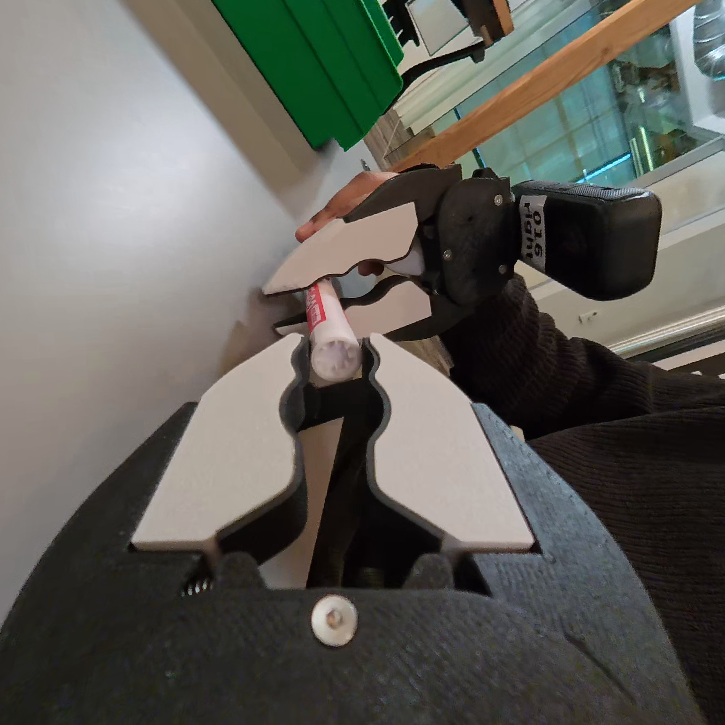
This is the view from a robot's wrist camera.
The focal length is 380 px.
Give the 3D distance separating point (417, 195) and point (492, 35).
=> Approx. 1713 millimeters
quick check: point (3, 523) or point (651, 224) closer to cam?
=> Point (3, 523)
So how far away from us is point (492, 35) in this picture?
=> Approx. 1425 millimeters
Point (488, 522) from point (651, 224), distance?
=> Approx. 153 millimeters
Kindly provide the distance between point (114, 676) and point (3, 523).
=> Approx. 81 millimeters
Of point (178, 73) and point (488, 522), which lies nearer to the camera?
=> Point (488, 522)
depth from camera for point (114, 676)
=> Approx. 43 millimeters
